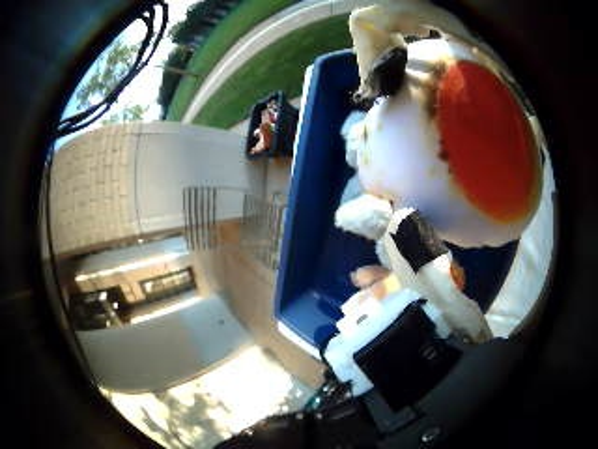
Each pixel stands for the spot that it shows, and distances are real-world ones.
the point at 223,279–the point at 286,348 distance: 79.8 in.
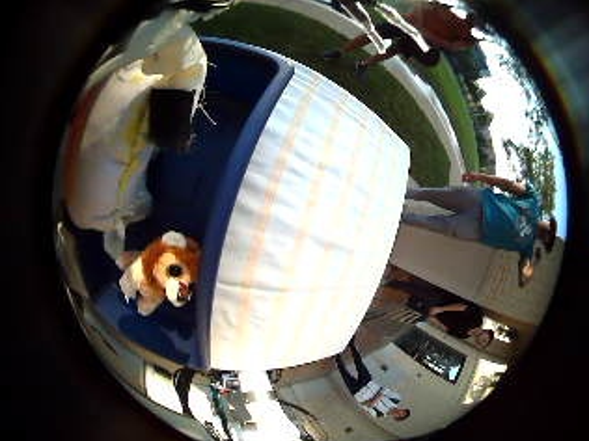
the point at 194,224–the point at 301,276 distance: 7.4 in.
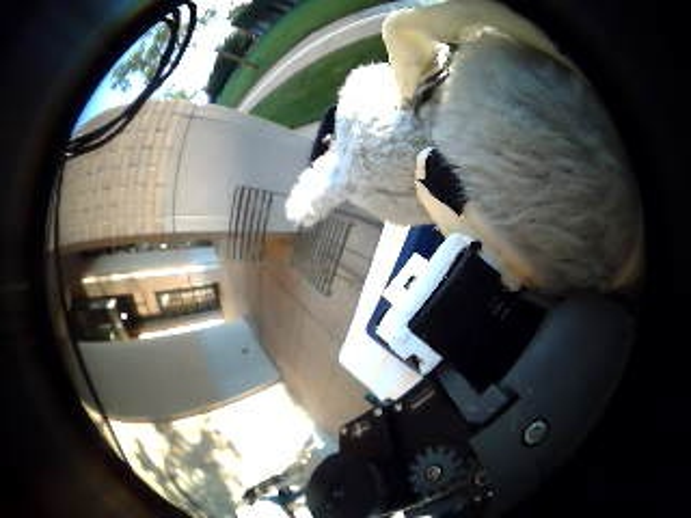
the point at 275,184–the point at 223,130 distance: 21.0 in.
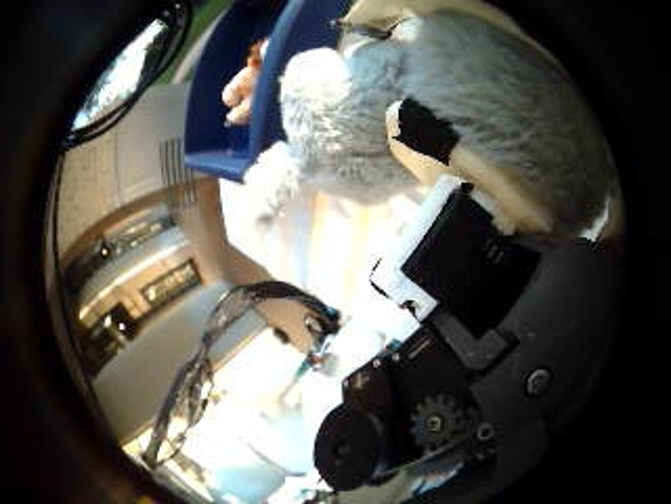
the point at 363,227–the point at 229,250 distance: 114.4 in.
